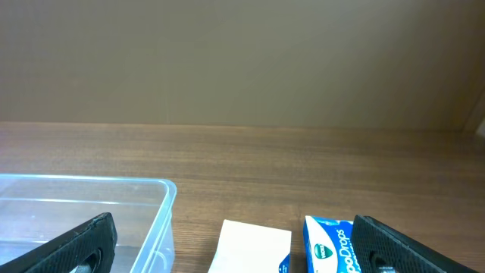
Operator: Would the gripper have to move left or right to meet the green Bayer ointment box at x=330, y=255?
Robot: right
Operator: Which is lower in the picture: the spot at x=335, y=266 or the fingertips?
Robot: the spot at x=335, y=266
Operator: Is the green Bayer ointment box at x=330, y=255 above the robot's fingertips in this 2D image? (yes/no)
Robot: no
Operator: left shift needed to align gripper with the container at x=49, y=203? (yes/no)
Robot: yes
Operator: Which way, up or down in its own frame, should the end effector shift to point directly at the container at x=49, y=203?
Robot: down
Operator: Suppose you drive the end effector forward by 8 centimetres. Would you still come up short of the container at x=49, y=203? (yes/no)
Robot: yes
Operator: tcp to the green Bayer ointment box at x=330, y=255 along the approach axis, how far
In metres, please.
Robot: 0.110 metres
